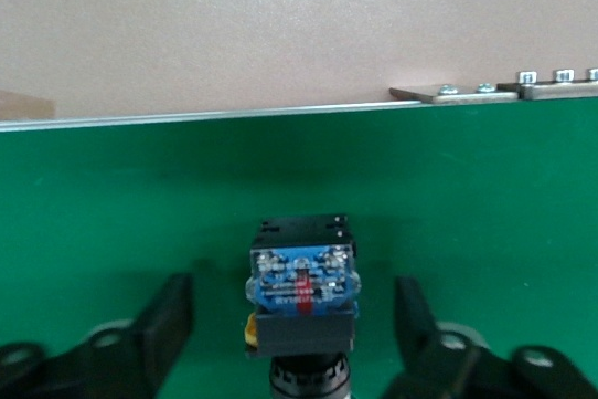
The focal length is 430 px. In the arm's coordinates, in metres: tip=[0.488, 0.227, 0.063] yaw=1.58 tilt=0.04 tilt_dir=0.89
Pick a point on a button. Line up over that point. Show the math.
Button: pixel (300, 295)
Where the gripper would land: (296, 293)
Error right in the picture ≈ 0.002 m
Error up in the picture ≈ 0.019 m
Picture right, in the arm's axes = (cos(yaw), sin(yaw)) = (cos(1.58), sin(1.58)) = (-0.009, 1.000)
Picture up, in the arm's axes = (-sin(yaw), cos(yaw)) = (-1.000, -0.009)
Move = error right * picture right + error up * picture up = 0.002 * (-0.009, 1.000) + 0.019 * (-1.000, -0.009) = (-0.019, 0.002) m
Target = tip + move = (0.488, 0.227) + (-0.019, 0.002) = (0.469, 0.229) m
Length of the move = sqrt((-0.019)^2 + 0.002^2) = 0.019 m
Lined up already (within 0.02 m)? 0.019 < 0.02, so yes
